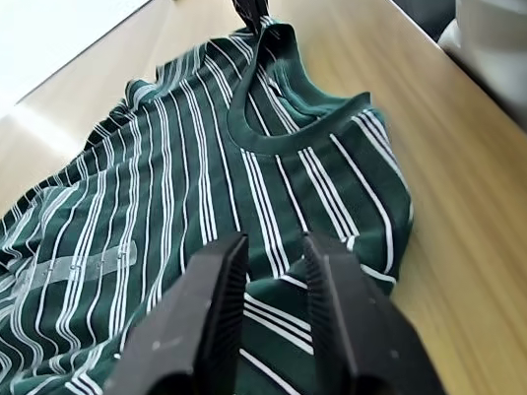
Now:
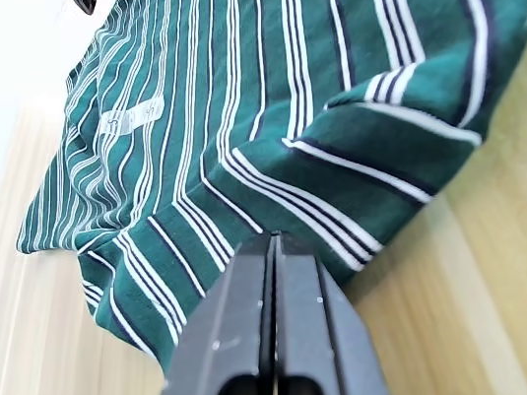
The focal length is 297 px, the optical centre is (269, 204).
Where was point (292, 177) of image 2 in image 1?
moved
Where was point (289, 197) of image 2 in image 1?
moved
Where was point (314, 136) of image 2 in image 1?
moved
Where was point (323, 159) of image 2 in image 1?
moved
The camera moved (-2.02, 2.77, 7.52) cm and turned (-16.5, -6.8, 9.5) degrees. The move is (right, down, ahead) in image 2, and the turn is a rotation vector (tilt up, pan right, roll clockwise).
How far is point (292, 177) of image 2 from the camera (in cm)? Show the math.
Match in image 1: it moved, so can't triangulate
Estimated depth ≈ 9.4 cm
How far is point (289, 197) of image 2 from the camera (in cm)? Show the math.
Match in image 1: it moved, so can't triangulate
Estimated depth ≈ 9.8 cm
